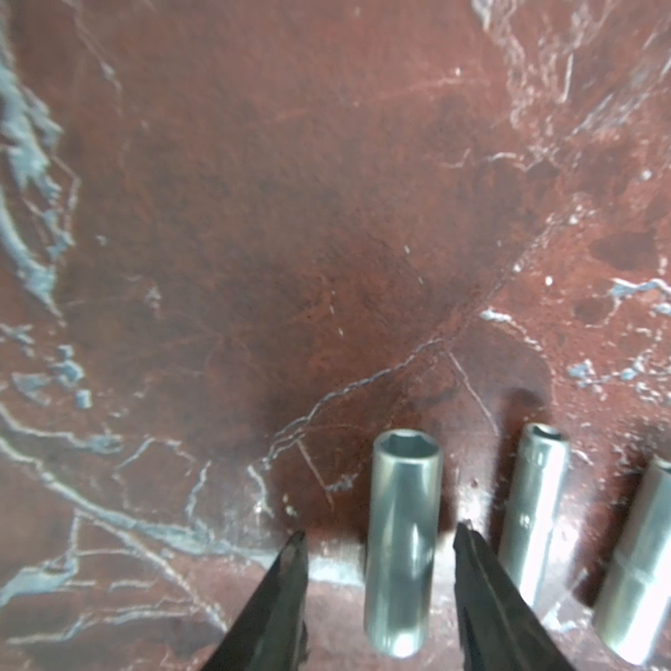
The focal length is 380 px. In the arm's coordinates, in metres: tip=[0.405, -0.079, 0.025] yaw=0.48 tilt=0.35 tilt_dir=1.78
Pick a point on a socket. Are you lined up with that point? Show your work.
Socket: pixel (402, 558)
Where the gripper would land: (384, 546)
Gap right in the image: about 0.004 m
Gap up in the image: about 0.004 m
Image right, in the arm's axes = (cos(yaw), sin(yaw)) = (cos(0.48), sin(0.48)) = (0.887, 0.462)
Image up, in the arm's axes = (-sin(yaw), cos(yaw)) = (-0.462, 0.887)
Move = gap right * image right + gap up * image up = 0.004 * (0.887, 0.462) + 0.004 * (-0.462, 0.887) = (0.002, 0.005) m
New position = tip + move = (0.405, -0.079) + (0.002, 0.005) = (0.407, -0.074) m
Distance to move = sqrt(0.002^2 + 0.005^2) = 0.005 m
Lined up (within 0.02 m)? 0.005 < 0.02, so yes
